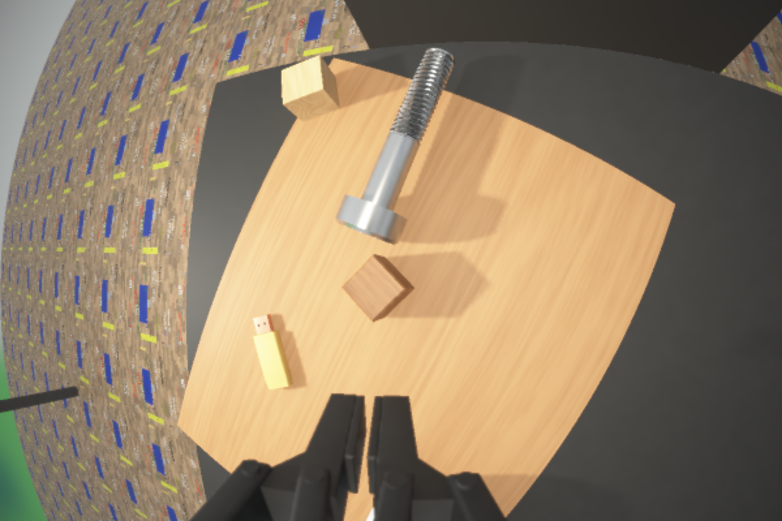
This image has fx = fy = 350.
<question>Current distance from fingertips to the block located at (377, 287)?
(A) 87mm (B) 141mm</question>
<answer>(A) 87mm</answer>
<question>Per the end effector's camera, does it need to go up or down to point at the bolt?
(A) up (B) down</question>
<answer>(A) up</answer>
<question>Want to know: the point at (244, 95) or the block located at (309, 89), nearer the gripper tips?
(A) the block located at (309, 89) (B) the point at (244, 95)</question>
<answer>(A) the block located at (309, 89)</answer>
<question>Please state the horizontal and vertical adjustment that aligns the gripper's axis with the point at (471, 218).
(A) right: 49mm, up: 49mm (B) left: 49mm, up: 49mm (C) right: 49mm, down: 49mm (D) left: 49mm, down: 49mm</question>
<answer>(A) right: 49mm, up: 49mm</answer>
